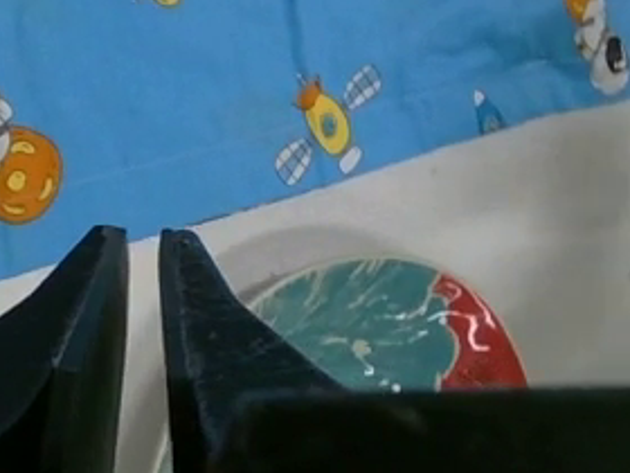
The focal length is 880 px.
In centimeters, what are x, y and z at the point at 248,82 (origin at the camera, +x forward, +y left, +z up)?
(37.3, 2.9, 6.6)

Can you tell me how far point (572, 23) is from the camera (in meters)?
0.490

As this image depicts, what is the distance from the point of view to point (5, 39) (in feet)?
1.010

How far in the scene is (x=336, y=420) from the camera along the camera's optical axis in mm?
35

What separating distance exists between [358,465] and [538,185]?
18.52 inches

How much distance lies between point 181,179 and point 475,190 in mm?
169

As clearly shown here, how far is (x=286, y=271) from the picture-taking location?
0.394 metres

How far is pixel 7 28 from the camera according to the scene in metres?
0.308

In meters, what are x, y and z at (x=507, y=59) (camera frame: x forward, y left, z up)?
(0.464, -0.097, 0.091)

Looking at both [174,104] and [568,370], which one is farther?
[568,370]

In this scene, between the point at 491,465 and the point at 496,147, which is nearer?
the point at 491,465

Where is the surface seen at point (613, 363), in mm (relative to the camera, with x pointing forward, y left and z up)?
(535, -164, -70)

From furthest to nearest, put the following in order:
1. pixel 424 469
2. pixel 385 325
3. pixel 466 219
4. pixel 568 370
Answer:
pixel 568 370 > pixel 466 219 > pixel 385 325 > pixel 424 469

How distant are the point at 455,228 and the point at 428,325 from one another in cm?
5.7

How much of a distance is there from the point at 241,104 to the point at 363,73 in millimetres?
67

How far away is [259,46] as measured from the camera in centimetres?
37.5

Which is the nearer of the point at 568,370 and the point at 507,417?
the point at 507,417

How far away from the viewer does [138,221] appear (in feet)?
1.139

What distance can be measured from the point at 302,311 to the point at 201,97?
0.325 ft

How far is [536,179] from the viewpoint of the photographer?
0.487 metres

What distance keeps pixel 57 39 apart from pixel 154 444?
165 mm

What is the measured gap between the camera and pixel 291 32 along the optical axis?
384 millimetres

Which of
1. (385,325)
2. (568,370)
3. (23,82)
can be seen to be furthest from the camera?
(568,370)
